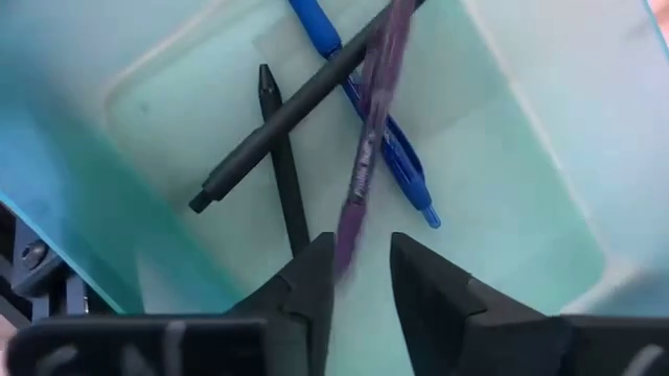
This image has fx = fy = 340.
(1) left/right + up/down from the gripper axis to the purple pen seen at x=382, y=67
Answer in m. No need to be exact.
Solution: Right: 0.01 m, up: 0.06 m
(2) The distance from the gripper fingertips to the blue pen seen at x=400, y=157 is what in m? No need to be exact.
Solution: Approx. 0.07 m
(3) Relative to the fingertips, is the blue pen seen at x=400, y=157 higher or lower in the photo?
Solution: Higher
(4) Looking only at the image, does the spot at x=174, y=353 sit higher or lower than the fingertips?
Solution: Lower
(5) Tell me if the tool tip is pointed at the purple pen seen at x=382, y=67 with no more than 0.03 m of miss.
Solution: No
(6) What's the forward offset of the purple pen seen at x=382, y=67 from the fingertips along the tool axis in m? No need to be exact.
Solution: Approx. 0.05 m
